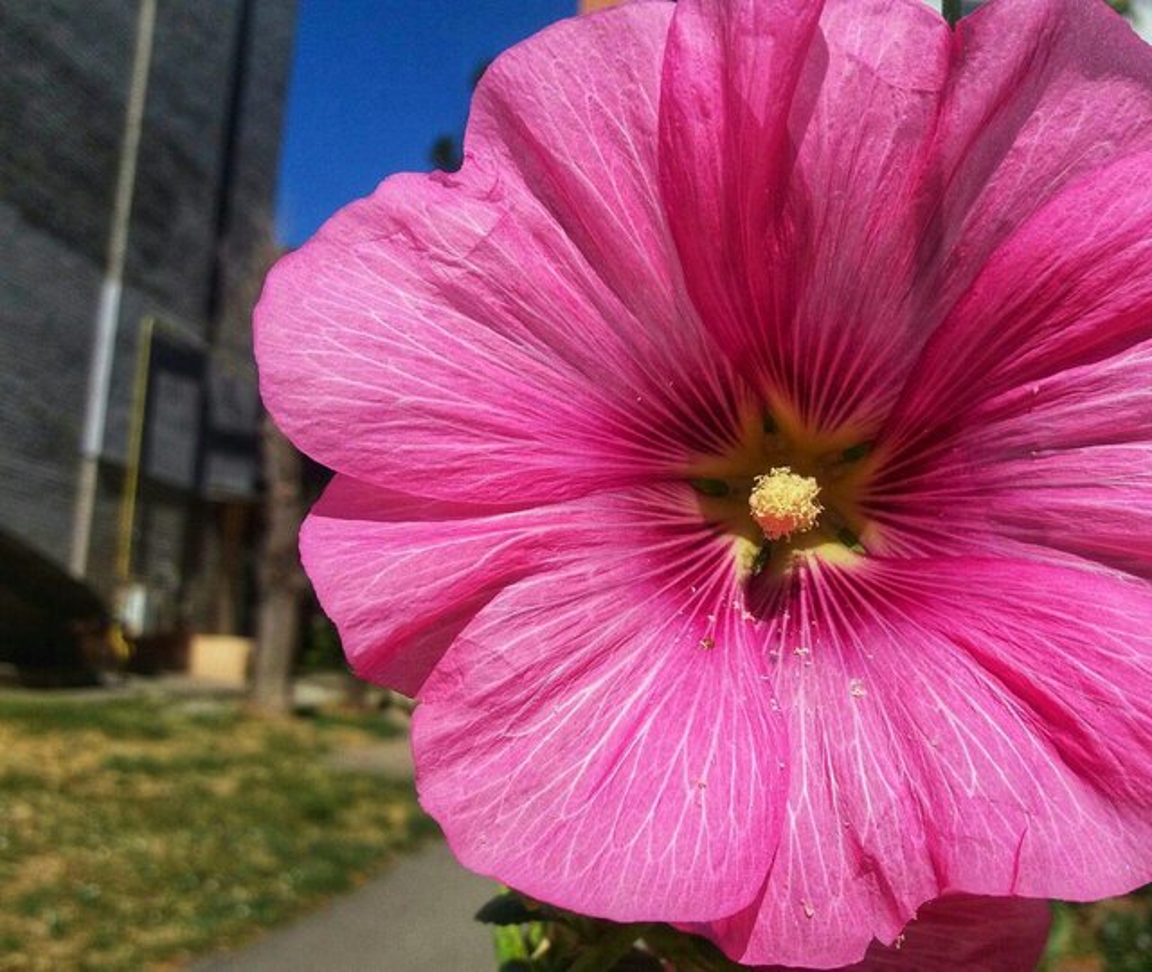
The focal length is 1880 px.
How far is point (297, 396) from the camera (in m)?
0.20
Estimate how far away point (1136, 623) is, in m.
0.19
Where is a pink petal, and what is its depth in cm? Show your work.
Position in the image: (611, 728)
Endpoints: (596, 915), (632, 497)
Apparent size = √((632 − 596)² + (915 − 497)²) = 420 px
Real size ≈ 4.3 cm
Depth = focal length × real size ÷ apparent size = 1880 × 4.3 ÷ 420 = 19.2 cm
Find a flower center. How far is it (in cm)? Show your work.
Position in the image: (787, 494)
Endpoints: (690, 485), (861, 495)
Apparent size = √((861 − 690)² + (495 − 485)²) = 171 px
Real size ≈ 2.0 cm
Depth = focal length × real size ÷ apparent size = 1880 × 2.0 ÷ 171 = 22.0 cm
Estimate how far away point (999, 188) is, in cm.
19.3
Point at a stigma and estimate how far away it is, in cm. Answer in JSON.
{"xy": [785, 503], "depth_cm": 21.6}
